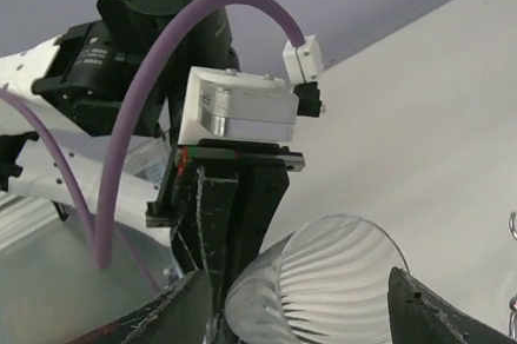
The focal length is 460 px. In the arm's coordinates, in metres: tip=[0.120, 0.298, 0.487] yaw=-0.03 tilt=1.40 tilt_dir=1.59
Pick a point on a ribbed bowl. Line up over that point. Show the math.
Ribbed bowl: pixel (337, 324)
Where the gripper would land: (322, 314)
Offset right in the picture ≈ 0.005 m
Offset up in the picture ≈ -0.003 m
Picture right, in the arm's axes = (cos(yaw), sin(yaw)) = (cos(-0.03), sin(-0.03)) = (1.000, -0.030)
Picture up, in the arm's axes = (-sin(yaw), cos(yaw)) = (0.030, 1.000)
Move = offset right × picture right + offset up × picture up = 0.005 × (1.000, -0.030) + (-0.003) × (0.030, 1.000) = (0.005, -0.003) m
New position = tip + move = (0.120, 0.298) + (0.005, -0.003) = (0.125, 0.295) m
Length of the move = √(0.005² + (-0.003)²) = 0.006 m
Lined up before the move (within 0.02 m)? 0.006 < 0.02, so yes
